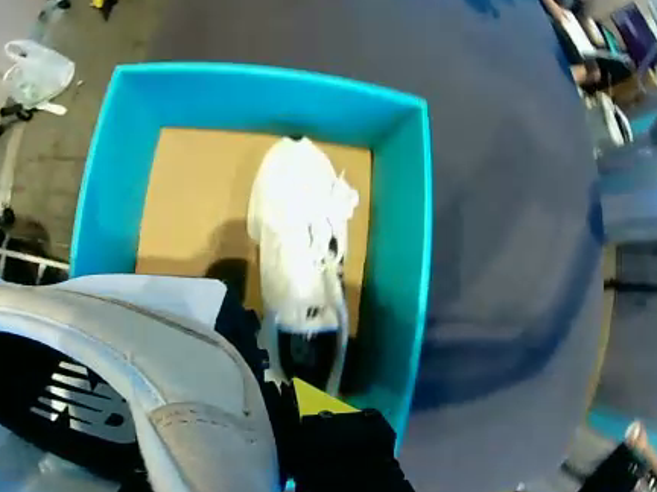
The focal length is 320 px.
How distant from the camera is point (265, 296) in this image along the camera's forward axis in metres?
0.285

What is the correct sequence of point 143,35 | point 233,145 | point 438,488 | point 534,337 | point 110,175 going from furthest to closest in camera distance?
point 143,35, point 534,337, point 438,488, point 233,145, point 110,175

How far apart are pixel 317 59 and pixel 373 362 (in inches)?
16.14

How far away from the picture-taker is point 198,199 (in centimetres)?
35.5

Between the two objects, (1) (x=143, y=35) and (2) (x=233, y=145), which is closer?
(2) (x=233, y=145)

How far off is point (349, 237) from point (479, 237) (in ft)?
0.713

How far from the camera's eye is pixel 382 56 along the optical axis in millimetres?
445

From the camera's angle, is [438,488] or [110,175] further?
[438,488]

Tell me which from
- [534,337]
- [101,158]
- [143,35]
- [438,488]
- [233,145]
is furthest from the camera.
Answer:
[143,35]

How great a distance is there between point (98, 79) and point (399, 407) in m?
1.578

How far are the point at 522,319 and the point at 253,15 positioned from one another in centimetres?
65.7

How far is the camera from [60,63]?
34.99 inches

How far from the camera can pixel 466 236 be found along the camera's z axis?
45.0cm

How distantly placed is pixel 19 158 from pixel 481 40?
5.693 feet

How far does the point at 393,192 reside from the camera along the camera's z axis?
1.116 feet

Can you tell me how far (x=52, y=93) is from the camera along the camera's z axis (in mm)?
918

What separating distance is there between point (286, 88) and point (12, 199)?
145.5 centimetres

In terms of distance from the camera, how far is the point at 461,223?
17.68 inches

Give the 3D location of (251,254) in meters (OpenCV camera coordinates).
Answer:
(-0.089, 0.010, 0.367)

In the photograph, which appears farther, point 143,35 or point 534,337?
point 143,35

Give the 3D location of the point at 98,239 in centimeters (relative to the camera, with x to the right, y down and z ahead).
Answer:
(-20.2, -0.8, 23.2)

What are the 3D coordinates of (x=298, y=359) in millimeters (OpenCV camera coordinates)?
(-28, 118, 321)

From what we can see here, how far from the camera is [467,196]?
17.97 inches
